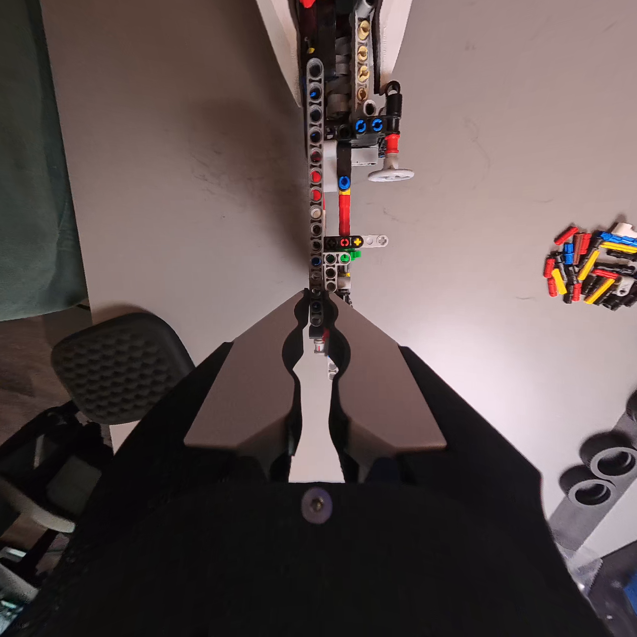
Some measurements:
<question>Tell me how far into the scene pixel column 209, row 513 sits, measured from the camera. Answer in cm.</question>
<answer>About 4.8 cm.</answer>
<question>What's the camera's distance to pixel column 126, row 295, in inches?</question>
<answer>About 11.7 in.</answer>
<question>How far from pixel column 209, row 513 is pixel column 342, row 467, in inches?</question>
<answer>About 12.6 in.</answer>
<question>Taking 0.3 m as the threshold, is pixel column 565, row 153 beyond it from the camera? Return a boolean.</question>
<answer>False</answer>
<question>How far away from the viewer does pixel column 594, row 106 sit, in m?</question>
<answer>About 0.182 m.</answer>
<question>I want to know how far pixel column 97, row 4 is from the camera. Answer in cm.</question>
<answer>About 20.7 cm.</answer>
